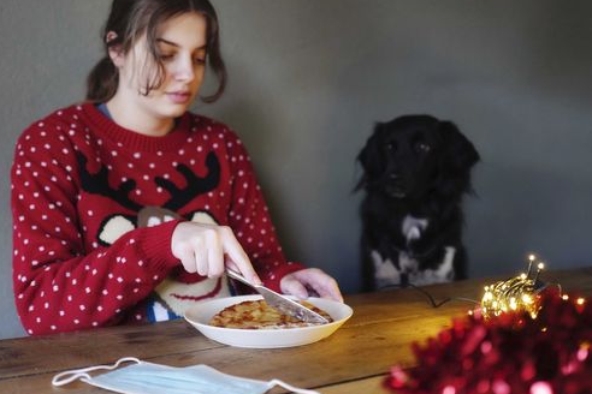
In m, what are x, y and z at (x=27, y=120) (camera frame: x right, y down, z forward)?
(-0.66, -0.19, 1.86)

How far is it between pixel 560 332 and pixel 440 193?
1619 mm

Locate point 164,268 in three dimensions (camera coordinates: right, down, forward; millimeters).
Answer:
(-216, 117, 1246)

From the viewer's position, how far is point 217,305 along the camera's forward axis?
126cm

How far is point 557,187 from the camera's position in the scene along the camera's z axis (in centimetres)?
281

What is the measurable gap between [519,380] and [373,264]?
170cm

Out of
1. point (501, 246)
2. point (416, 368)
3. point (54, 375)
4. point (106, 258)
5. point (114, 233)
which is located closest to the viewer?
point (416, 368)

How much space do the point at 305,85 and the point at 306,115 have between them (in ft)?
0.30

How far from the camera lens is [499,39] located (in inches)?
102

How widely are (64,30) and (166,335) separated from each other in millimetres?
1005

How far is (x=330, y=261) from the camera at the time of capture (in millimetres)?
2381

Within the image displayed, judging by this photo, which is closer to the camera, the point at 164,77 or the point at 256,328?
the point at 256,328

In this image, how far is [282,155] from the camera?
88.5 inches

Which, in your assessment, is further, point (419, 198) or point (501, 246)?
point (501, 246)

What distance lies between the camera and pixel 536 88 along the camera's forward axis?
269 centimetres

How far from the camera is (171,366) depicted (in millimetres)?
1010

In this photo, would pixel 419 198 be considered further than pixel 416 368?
Yes

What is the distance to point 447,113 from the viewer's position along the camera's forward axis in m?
2.52

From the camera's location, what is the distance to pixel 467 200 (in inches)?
102

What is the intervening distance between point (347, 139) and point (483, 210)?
624 millimetres

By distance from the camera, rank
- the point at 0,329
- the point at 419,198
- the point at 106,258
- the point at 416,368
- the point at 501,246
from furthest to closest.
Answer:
1. the point at 501,246
2. the point at 419,198
3. the point at 0,329
4. the point at 106,258
5. the point at 416,368

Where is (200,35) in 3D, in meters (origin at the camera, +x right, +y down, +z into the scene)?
(-0.20, -0.33, 1.55)

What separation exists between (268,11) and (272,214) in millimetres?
593
